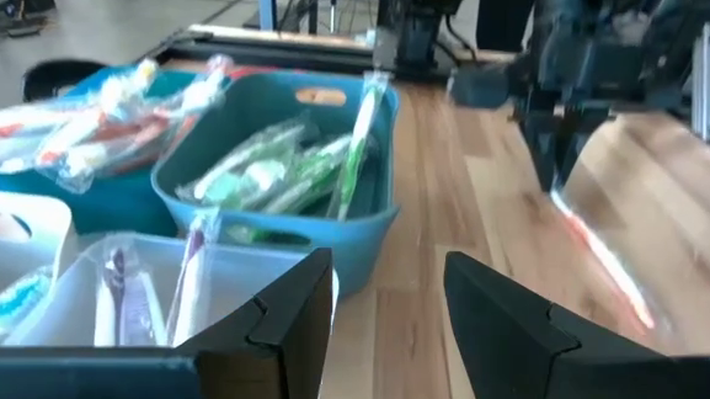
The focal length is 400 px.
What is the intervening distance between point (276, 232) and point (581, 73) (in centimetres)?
25.3

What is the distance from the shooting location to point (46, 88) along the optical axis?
17.35 inches

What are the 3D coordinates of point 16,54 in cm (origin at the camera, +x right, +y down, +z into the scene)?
(-234.6, -100.2, 274.7)

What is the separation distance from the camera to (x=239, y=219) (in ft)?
0.686

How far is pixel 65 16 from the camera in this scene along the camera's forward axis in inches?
139.87

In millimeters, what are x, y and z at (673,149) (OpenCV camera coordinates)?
(386, -60, 479)

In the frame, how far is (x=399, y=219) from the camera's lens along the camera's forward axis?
1.121 feet

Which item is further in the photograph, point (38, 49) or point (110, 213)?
point (38, 49)

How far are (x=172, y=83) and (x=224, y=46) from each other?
0.251 m

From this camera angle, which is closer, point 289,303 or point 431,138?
point 289,303

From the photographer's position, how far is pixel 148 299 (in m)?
0.201

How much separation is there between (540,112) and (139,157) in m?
0.330

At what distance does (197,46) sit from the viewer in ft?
1.965

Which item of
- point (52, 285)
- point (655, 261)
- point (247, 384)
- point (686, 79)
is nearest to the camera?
point (247, 384)

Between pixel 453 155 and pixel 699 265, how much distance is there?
23.0 cm

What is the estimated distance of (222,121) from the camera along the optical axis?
31.9 cm

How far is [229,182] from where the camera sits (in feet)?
0.746
